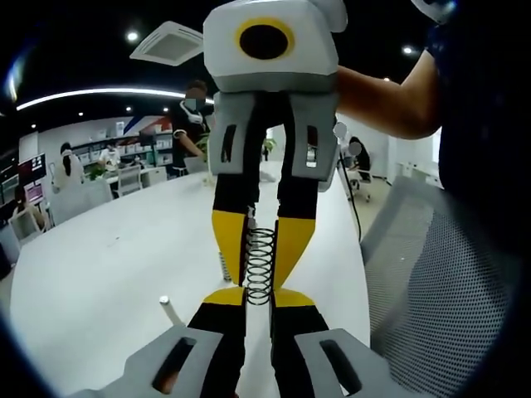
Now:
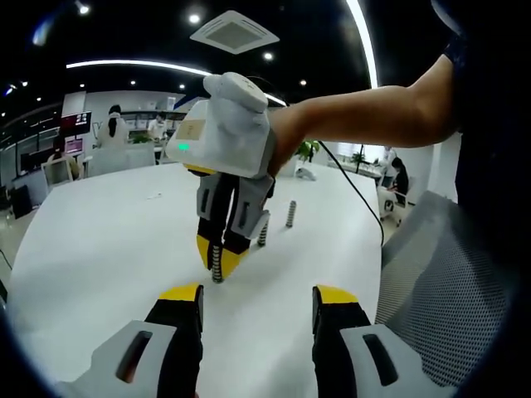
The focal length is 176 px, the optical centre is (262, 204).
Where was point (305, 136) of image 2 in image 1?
moved
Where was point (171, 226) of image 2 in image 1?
[134, 275]
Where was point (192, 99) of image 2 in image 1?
[140, 119]
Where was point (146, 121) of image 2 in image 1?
[99, 152]
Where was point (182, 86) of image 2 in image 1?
[128, 109]
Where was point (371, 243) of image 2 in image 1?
[347, 241]
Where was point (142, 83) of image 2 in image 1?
[89, 112]
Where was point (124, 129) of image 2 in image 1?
[78, 166]
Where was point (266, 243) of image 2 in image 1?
hidden
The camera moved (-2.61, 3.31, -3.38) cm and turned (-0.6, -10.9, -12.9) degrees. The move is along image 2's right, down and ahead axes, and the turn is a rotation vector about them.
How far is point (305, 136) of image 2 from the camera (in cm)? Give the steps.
In image 1: it moved, so can't triangulate
Depth by eye ≈ 18.3 cm
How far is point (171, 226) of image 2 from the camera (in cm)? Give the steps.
In image 1: (134, 275)
Lens distortion: too large to triangulate
Depth by eye ≈ 32.0 cm
